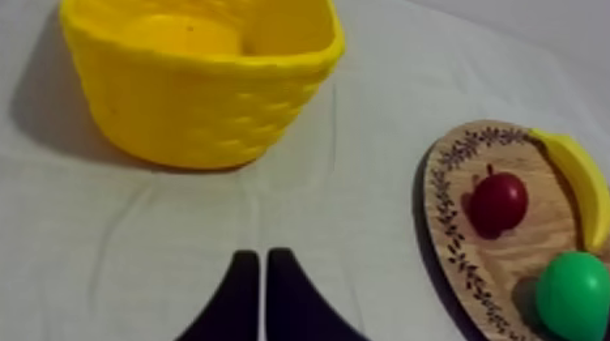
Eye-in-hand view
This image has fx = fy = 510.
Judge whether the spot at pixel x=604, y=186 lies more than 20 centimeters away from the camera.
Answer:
yes
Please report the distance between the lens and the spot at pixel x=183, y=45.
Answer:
about 46.8 centimeters
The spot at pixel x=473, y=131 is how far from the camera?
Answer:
about 51.3 centimeters
